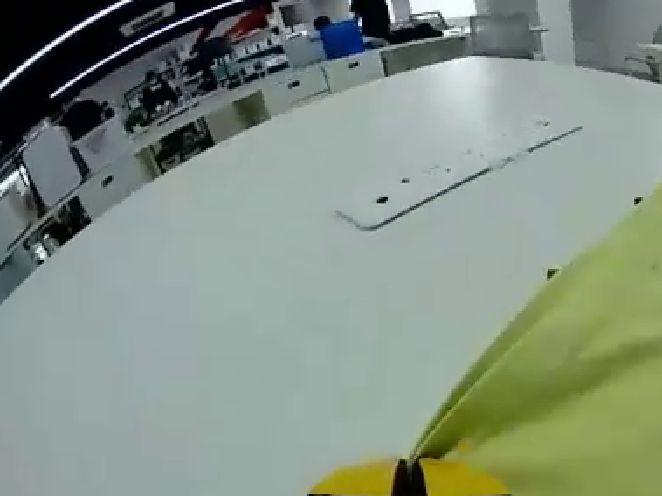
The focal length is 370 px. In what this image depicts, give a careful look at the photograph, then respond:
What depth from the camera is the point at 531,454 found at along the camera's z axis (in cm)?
9.3

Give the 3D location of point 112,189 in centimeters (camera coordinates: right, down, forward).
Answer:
(-117.7, -34.7, 170.2)

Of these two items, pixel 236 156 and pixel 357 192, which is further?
pixel 236 156

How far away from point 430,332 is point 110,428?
207 millimetres

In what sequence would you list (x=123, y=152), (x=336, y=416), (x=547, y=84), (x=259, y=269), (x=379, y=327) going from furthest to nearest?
(x=123, y=152), (x=547, y=84), (x=259, y=269), (x=379, y=327), (x=336, y=416)

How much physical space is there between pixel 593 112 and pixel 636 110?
0.082m

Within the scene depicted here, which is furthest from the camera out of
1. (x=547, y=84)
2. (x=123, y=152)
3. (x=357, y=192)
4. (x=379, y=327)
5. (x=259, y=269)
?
(x=123, y=152)

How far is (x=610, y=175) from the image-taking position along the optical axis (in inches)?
9.22

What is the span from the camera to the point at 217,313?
0.241 metres

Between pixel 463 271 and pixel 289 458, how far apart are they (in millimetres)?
135

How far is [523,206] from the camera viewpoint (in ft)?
0.758

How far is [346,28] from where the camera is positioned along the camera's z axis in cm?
212.8

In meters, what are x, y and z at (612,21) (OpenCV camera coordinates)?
(3.063, -2.945, 2.815)

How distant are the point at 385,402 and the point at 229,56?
5.699 m

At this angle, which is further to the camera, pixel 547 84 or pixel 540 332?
pixel 547 84

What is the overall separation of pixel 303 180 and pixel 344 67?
1.988m

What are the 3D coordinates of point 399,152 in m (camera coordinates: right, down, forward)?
(0.068, -0.100, 0.372)

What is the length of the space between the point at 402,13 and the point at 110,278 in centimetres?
617.8

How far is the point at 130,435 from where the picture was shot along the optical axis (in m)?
0.176

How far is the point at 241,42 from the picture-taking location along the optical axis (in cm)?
521.4

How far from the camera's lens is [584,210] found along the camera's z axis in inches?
8.17

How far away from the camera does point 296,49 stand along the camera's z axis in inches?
97.41

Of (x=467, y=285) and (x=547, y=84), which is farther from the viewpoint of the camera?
(x=547, y=84)
